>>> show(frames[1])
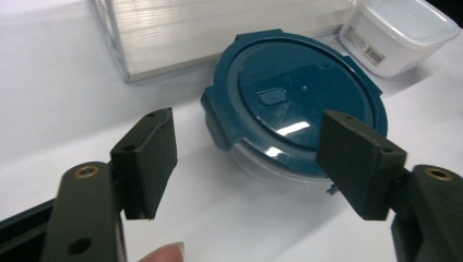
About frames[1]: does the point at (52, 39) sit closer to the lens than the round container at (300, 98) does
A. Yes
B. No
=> B. No
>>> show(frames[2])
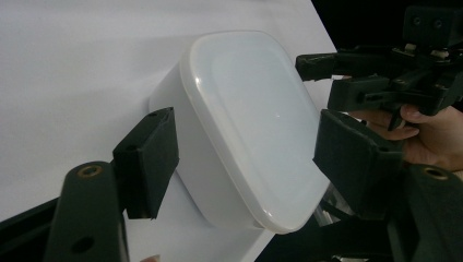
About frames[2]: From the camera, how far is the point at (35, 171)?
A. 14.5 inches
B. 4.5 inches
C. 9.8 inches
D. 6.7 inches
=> B. 4.5 inches
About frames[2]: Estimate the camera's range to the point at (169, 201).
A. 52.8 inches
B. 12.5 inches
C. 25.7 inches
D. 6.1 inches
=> D. 6.1 inches
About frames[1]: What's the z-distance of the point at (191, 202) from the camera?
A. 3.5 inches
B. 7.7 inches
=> B. 7.7 inches
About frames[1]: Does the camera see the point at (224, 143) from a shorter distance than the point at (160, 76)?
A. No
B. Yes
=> B. Yes
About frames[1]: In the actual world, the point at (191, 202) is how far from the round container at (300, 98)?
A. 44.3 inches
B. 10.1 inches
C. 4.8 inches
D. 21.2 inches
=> C. 4.8 inches
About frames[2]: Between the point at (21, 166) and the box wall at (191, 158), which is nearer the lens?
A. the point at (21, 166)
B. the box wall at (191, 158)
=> A. the point at (21, 166)
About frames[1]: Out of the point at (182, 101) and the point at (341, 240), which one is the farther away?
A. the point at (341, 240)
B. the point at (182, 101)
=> B. the point at (182, 101)
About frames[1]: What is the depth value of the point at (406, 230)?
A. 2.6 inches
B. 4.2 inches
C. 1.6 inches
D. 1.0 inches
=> A. 2.6 inches
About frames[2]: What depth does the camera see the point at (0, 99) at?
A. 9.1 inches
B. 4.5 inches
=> B. 4.5 inches
